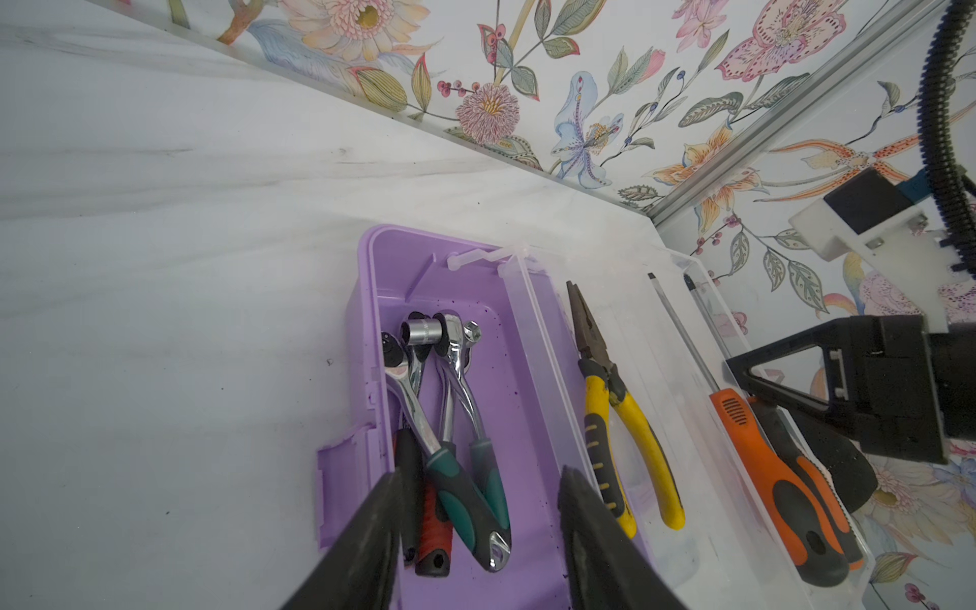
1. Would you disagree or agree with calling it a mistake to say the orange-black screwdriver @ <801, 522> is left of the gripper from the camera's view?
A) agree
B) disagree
A
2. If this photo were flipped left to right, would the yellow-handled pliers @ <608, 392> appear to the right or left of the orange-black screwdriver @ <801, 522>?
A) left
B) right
B
